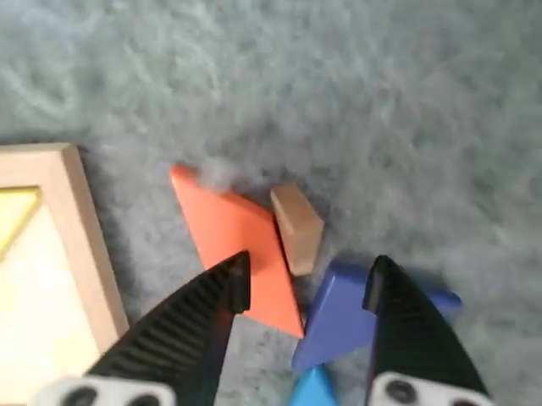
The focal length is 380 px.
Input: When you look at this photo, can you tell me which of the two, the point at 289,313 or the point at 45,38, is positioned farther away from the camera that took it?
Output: The point at 289,313.
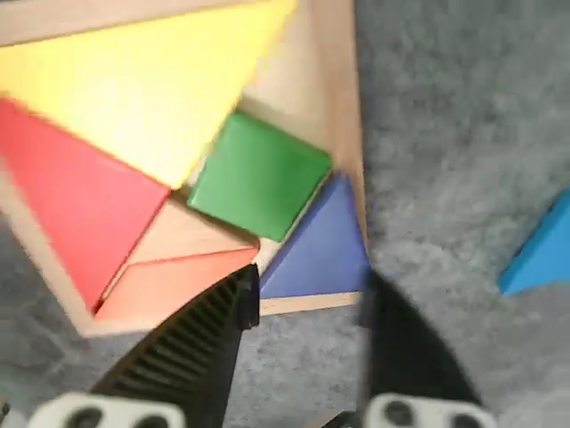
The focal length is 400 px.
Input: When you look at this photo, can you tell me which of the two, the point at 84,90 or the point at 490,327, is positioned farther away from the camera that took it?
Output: The point at 490,327.
